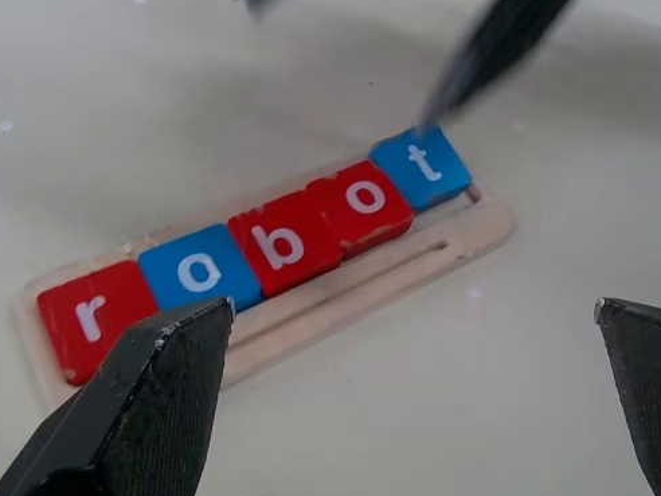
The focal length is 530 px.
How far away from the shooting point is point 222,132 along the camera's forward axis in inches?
8.52

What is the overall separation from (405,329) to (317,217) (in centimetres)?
5.0

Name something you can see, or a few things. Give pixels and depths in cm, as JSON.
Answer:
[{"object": "wooden tray", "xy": [383, 282], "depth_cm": 18.8}, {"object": "letter blocks", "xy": [258, 252], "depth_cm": 18.2}]

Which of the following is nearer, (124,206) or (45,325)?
(45,325)

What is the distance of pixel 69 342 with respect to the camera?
16.2cm

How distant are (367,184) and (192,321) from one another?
0.415 feet

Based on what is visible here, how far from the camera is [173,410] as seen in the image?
74 mm

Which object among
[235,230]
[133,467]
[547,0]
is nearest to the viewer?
[133,467]

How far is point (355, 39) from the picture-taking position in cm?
25.6

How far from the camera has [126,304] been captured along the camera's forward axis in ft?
0.557

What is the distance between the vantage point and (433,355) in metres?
0.175

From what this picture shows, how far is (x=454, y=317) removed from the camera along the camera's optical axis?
7.24 inches

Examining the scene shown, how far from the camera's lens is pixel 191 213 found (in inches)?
7.65

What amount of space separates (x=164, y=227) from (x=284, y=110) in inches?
2.89

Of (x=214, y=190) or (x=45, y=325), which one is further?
(x=214, y=190)

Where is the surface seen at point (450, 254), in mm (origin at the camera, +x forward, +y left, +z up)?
(198, -45, -3)

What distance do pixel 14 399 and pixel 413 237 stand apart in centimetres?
13.8

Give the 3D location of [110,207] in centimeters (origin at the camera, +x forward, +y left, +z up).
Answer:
(19.1, 7.6, 1.4)
